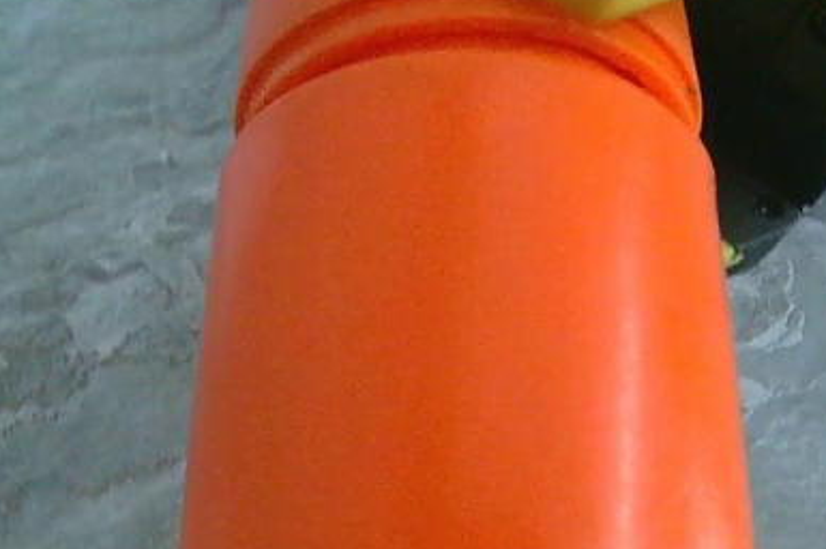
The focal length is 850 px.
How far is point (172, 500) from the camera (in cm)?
28.7
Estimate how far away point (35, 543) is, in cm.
26.2
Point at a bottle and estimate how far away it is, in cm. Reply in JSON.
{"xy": [466, 483], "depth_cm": 5.7}
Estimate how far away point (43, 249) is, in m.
0.36
